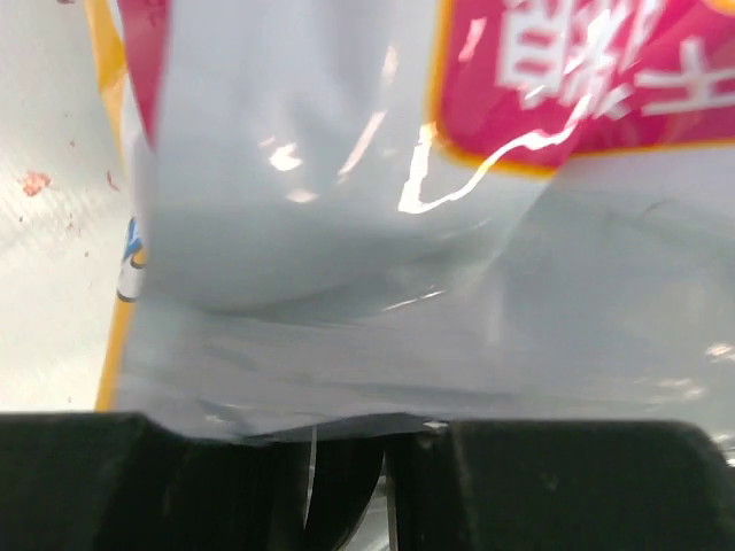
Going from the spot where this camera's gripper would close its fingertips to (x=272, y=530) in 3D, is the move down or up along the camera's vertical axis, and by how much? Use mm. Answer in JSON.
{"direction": "down", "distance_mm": 25}

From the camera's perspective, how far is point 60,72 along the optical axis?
209mm

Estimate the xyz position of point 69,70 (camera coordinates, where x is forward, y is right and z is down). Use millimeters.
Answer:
(211, -143, -100)

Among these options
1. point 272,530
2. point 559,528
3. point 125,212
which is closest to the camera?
point 559,528

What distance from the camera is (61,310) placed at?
0.262 meters

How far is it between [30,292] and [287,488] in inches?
9.43

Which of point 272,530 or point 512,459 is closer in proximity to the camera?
point 512,459

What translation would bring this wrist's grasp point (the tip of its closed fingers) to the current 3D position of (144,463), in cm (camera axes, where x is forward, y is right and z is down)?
(-11.0, -1.4, -0.3)

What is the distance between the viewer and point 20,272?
0.240 m

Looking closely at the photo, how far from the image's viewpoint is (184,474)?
0.047 meters

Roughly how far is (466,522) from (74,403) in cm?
33.8

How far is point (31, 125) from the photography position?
21.3cm

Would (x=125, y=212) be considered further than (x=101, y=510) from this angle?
Yes

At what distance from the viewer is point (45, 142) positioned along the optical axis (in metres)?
0.219

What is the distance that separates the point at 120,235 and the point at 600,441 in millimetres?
283

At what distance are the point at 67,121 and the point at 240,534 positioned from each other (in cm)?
23.3

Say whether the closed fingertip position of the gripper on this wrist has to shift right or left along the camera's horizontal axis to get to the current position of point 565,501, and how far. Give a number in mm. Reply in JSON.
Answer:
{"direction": "right", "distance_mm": 20}

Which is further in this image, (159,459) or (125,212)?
(125,212)

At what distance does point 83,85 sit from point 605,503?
26.6 cm

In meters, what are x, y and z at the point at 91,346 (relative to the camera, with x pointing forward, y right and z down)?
(0.284, -0.178, 0.041)

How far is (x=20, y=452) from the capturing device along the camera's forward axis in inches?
1.26

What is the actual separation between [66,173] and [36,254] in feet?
0.158

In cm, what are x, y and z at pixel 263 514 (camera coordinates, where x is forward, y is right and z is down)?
(7.1, -1.7, 3.7)

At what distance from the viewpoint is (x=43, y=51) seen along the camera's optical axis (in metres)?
0.202

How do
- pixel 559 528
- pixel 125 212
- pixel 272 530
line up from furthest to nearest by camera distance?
pixel 125 212 > pixel 272 530 > pixel 559 528

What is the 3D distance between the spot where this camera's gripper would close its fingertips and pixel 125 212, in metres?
0.181

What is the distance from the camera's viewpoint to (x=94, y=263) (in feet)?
0.853
